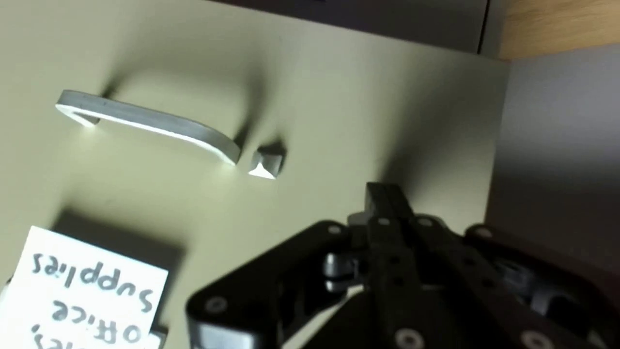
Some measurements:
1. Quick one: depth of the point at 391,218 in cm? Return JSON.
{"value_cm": 13.0}
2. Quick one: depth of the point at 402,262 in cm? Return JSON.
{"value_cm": 9.7}
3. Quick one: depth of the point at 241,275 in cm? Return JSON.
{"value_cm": 9.7}
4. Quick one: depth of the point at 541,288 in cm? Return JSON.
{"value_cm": 10.3}
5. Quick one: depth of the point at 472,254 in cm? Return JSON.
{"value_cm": 10.1}
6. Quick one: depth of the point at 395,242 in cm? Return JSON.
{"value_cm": 11.1}
